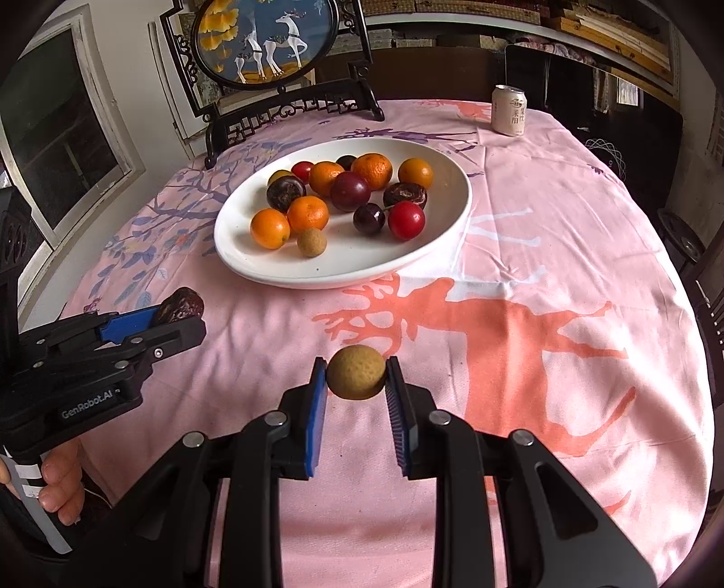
> how wide the smaller tan fruit at pixel (355, 370) is, in cm? Answer in JSON.
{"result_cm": 2.5}
> Can I get the width of the red tomato at pixel (406, 219), in cm? Answer in JSON.
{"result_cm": 3.1}
> From the white plate at pixel (353, 258), how far is the cloth at pixel (549, 319), in cm? Answer in JSON.
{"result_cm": 15.9}
> Please report the distance between the lens and the white plate. [cm] Answer in JSON.
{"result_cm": 22.8}
